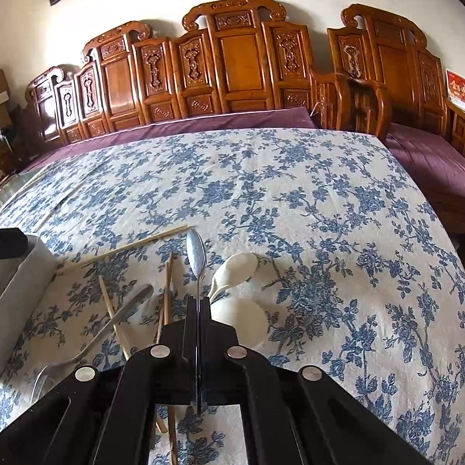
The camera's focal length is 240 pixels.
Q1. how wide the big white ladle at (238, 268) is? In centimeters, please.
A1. 2.4 cm

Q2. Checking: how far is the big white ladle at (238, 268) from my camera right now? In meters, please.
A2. 0.227 m

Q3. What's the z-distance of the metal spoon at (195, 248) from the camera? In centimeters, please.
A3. 16.5 cm

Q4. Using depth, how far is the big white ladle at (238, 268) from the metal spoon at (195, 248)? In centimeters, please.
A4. 7.7 cm

